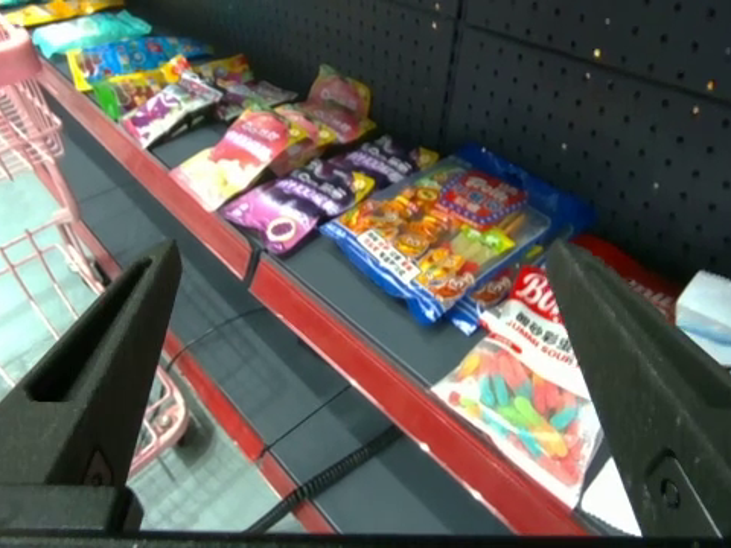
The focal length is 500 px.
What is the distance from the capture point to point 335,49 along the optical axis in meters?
0.739

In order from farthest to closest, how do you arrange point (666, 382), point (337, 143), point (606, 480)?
point (337, 143) → point (606, 480) → point (666, 382)

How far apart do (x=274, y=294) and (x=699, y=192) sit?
1.362 ft

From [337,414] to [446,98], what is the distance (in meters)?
0.534

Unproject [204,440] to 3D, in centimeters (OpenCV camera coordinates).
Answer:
(-29.9, 31.2, 91.6)

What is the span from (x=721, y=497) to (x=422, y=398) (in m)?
0.357

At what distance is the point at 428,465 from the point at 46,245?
42.79 inches

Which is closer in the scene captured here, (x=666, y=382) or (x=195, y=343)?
(x=666, y=382)

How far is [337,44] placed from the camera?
73.0 centimetres

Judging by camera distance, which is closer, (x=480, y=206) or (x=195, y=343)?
(x=480, y=206)

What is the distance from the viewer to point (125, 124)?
722 mm

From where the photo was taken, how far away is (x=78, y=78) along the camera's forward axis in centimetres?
81.0

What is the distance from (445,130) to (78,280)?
0.963 meters

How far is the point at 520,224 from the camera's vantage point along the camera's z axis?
0.520m

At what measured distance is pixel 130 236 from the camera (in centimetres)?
119.2

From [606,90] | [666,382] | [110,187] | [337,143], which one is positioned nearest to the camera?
[666,382]

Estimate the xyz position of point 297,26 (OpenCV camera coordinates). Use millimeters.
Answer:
(-105, -382, 770)

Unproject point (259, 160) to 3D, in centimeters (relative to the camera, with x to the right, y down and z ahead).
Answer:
(-13.2, -14.2, 62.2)

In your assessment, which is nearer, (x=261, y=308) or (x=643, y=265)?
(x=643, y=265)

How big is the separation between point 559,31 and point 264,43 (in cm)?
53.0

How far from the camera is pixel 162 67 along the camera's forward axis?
34.64 inches

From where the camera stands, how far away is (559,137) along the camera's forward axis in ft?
1.824

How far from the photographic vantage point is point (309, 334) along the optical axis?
49.8cm
